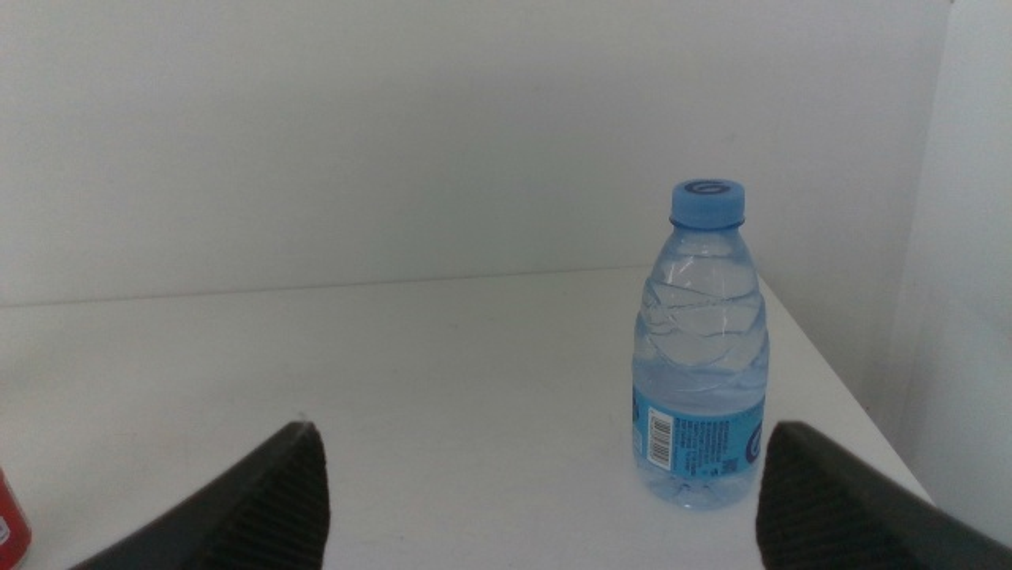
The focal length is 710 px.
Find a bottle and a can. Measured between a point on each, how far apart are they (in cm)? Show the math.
Bottle: at (701, 353), depth ≈ 33.6 cm
Can: at (16, 532), depth ≈ 35.1 cm
Offset in the image plane ≈ 34.4 cm
Depth offset = 35.1 − 33.6 = 1.5 cm
Distance = √(offset in the image plane² + depth offset²) = √(34.4² + 1.5²) = 34.4 cm
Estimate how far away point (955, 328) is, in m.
0.578
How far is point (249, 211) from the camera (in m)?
0.627
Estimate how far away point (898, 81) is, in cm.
59.2
